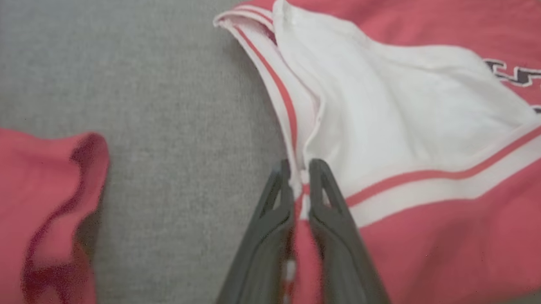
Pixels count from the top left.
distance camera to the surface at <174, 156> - 13 centimetres
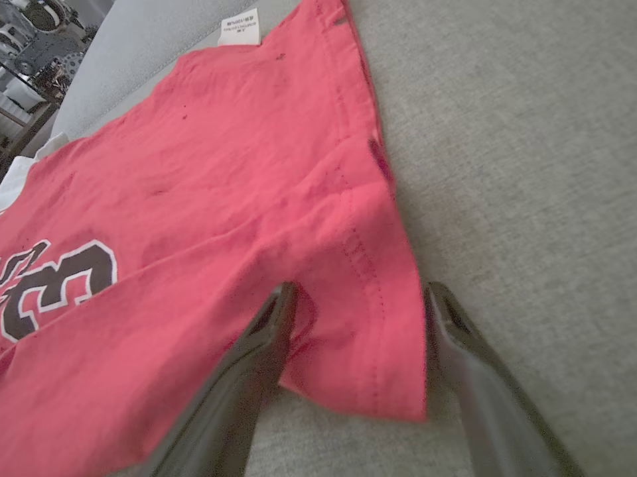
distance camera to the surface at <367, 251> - 10 centimetres
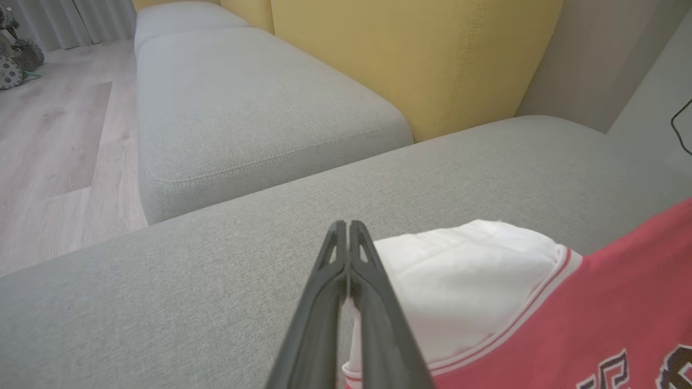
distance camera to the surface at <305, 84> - 66 centimetres
